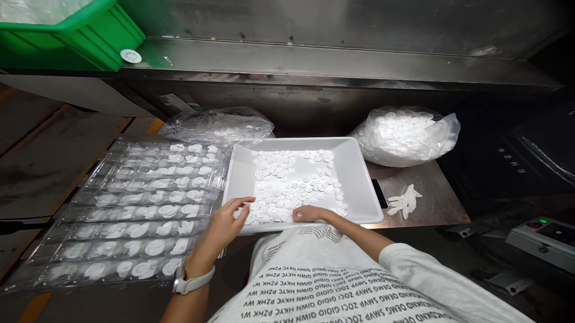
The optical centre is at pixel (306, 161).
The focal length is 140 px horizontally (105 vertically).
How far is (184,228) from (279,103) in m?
0.584

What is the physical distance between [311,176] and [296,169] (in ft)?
0.230

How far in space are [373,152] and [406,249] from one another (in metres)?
0.376

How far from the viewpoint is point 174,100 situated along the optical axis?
48.7cm

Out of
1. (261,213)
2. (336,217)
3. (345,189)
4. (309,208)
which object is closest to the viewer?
(336,217)

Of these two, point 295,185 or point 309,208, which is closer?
point 309,208

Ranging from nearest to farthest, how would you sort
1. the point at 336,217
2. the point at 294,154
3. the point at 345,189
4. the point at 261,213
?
the point at 336,217 → the point at 261,213 → the point at 345,189 → the point at 294,154

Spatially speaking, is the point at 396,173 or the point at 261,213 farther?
the point at 396,173

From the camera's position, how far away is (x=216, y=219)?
0.263 meters

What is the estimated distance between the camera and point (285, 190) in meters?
0.537

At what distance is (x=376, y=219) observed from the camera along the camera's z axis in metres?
0.430

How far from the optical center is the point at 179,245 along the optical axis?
33.0cm

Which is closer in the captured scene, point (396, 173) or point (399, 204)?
point (399, 204)

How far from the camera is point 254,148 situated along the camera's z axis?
1.971 ft

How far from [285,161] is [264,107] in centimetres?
29.7

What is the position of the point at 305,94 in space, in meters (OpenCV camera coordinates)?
(-0.002, -0.304, 0.492)

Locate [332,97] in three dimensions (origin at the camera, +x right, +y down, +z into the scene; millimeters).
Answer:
(95, -302, 517)

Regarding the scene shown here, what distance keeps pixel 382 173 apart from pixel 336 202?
0.868 feet

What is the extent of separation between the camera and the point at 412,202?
1.816ft

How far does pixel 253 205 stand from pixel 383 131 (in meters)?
0.532

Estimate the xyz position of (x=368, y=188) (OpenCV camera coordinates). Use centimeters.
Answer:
(20.6, 11.9, 47.5)

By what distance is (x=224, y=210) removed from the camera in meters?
0.271

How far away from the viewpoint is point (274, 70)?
289mm
